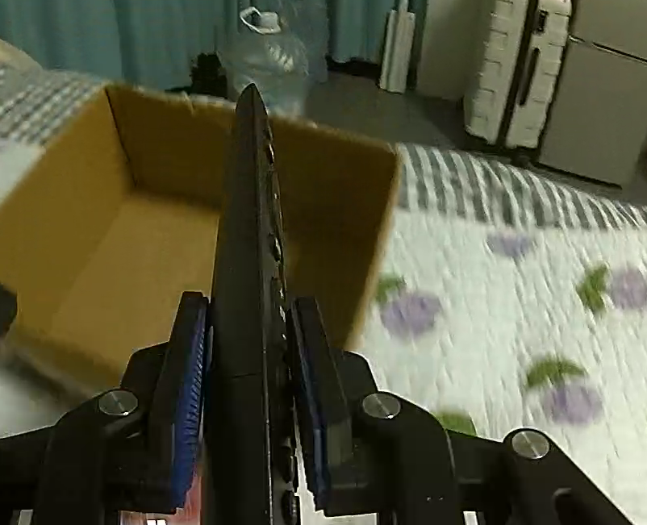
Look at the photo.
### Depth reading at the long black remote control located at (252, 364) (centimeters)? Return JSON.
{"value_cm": 9.7}

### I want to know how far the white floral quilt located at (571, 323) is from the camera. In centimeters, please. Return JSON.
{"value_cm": 36.1}

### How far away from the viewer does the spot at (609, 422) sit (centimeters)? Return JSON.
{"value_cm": 29.6}

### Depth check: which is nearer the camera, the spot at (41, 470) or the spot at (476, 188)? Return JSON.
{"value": "spot at (41, 470)"}

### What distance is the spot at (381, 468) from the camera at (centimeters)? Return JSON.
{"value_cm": 7.3}

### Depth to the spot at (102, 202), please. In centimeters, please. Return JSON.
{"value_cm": 36.0}

